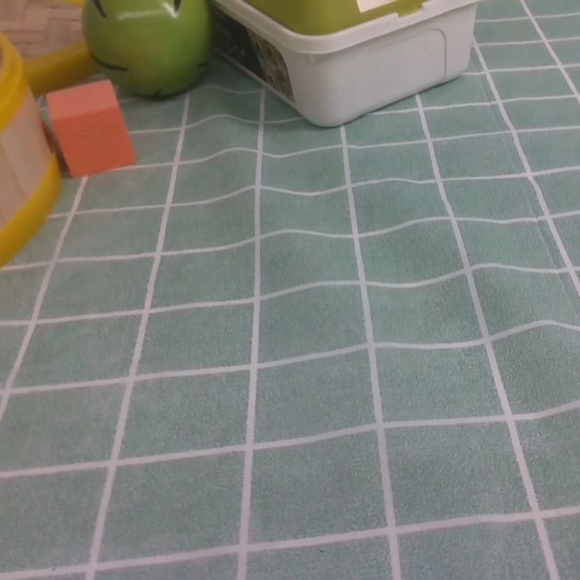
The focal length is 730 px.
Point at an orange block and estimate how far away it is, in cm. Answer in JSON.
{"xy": [84, 111], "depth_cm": 38.3}
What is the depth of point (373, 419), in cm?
26.8
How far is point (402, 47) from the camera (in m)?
0.415
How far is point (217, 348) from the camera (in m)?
0.300
